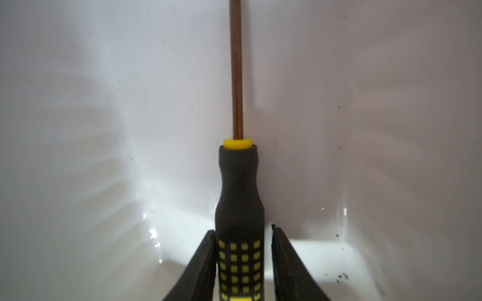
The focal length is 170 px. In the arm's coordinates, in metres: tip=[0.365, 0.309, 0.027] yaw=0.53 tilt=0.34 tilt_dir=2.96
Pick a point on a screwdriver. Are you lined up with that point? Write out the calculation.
Screwdriver: pixel (240, 209)
Spot straight below the gripper: (240, 245)
Gap right in the image: about 0.002 m
Gap up in the image: about 0.028 m
Image right, in the arm's axes = (cos(yaw), sin(yaw)) = (cos(0.53), sin(0.53)) = (0.863, 0.506)
Image up, in the arm's axes = (-sin(yaw), cos(yaw)) = (-0.506, 0.863)
Move = gap right * image right + gap up * image up = 0.002 * (0.863, 0.506) + 0.028 * (-0.506, 0.863) = (-0.012, 0.025) m
Goal = tip + move = (0.365, 0.309) + (-0.012, 0.025) = (0.353, 0.334) m
Distance to move = sqrt((-0.012)^2 + 0.025^2) = 0.028 m
Lined up (within 0.02 m)? 0.028 >= 0.02, so no
